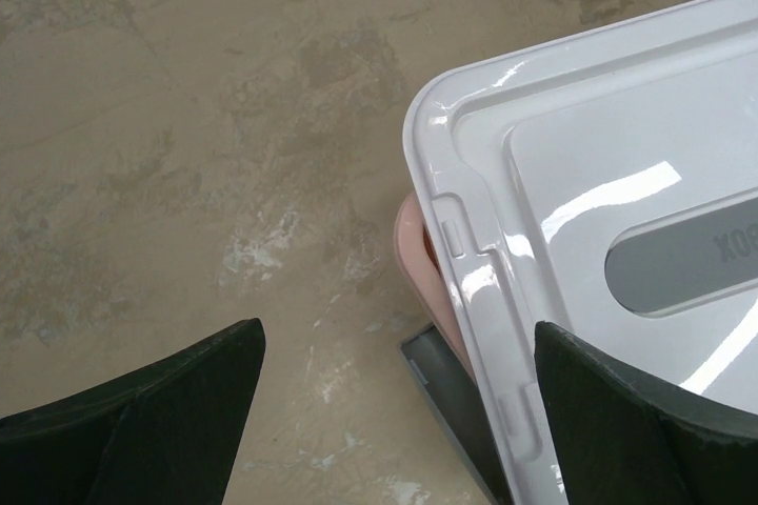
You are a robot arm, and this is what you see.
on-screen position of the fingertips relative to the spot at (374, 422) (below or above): Above.
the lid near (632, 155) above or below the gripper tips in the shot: Above.
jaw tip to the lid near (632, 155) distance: 0.129 metres.
